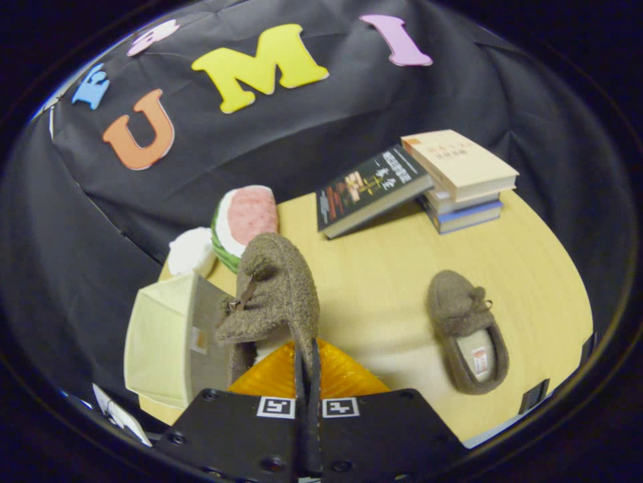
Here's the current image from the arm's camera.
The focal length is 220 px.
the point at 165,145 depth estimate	54.1 centimetres
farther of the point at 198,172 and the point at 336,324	the point at 198,172
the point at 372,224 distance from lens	48.0 centimetres
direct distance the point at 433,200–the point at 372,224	15.5 centimetres
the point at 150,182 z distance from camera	62.2 centimetres
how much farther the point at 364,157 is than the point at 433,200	31.5 centimetres
